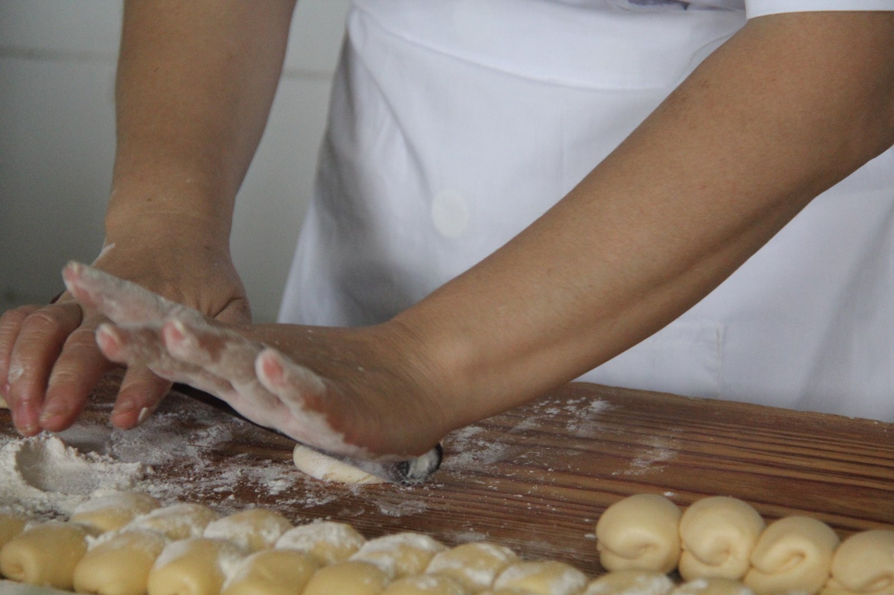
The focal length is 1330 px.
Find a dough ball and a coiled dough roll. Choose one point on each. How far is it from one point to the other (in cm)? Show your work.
Dough ball: pixel (400, 553), depth ≈ 59.7 cm
Coiled dough roll: pixel (792, 556), depth ≈ 59.2 cm
Offset across the image ≈ 17.4 cm
Depth offset = 59.7 − 59.2 = 0.5 cm
Distance = √(offset across the image² + depth offset²) = √(17.4² + 0.5²) = 17.4 cm
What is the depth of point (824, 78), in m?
0.623
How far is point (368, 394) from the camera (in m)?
0.591
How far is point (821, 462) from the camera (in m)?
0.721
